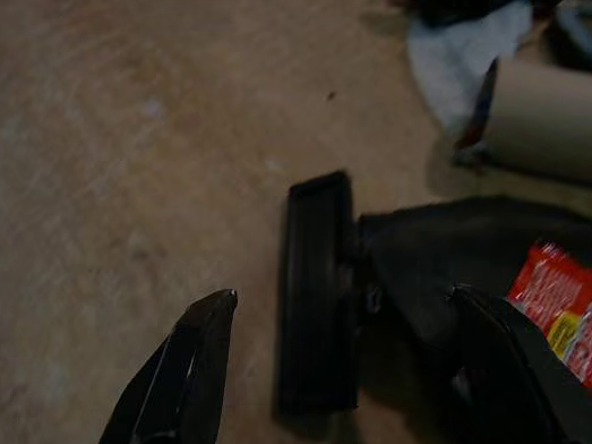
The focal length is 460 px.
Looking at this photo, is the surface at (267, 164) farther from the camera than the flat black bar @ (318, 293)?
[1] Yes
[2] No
[1] Yes
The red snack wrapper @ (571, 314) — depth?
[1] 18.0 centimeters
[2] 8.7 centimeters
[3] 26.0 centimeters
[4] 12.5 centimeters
[4] 12.5 centimeters
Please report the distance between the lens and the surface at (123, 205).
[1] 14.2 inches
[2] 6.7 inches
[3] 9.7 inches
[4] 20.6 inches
[2] 6.7 inches
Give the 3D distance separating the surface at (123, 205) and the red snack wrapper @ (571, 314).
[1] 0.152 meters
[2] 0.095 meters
[1] 0.152 meters
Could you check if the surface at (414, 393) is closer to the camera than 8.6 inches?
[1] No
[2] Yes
[2] Yes
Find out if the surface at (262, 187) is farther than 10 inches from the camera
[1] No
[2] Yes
[1] No
